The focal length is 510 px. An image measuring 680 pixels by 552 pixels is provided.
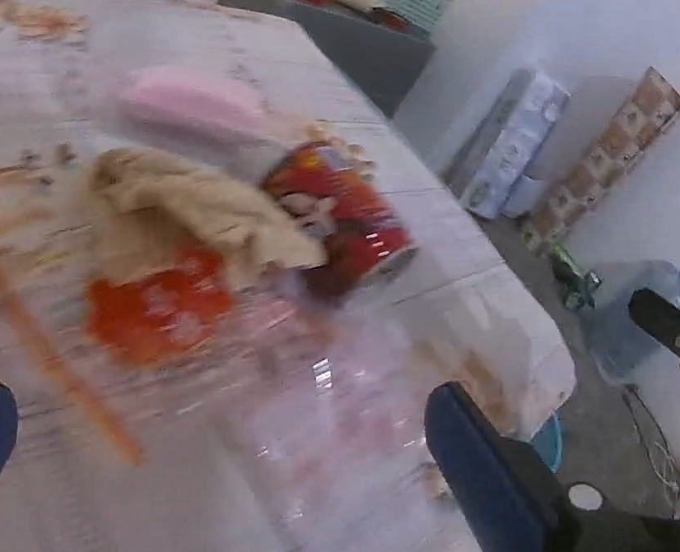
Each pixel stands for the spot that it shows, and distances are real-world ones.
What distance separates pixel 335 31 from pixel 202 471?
1.094 metres

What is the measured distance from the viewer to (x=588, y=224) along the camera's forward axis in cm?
166.8

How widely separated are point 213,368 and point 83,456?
3.19 inches

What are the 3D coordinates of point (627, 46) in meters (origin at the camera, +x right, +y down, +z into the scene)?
(1.118, -0.792, 1.512)

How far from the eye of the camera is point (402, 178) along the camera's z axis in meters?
0.483

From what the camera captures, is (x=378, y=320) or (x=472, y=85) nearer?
(x=378, y=320)

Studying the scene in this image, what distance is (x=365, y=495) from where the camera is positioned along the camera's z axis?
0.244 meters

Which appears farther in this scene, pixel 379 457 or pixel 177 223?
pixel 379 457

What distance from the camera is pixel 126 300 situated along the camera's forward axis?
0.225 metres

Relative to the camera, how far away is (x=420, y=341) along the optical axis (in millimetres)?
341

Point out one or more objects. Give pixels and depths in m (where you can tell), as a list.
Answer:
- red can (339, 224): 0.284 m
- red-printed clear plastic bag (165, 315)
- crumpled tan wrapper (206, 208): 0.234 m

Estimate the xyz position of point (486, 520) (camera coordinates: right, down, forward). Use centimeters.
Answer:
(3.0, 4.5, 8.4)

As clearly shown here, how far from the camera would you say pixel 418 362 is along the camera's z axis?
327 mm

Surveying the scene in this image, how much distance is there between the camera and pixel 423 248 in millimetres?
419

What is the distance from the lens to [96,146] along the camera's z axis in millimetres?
296

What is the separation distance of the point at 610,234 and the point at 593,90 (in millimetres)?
493

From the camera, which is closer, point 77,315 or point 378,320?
point 77,315

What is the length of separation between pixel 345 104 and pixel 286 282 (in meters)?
0.290
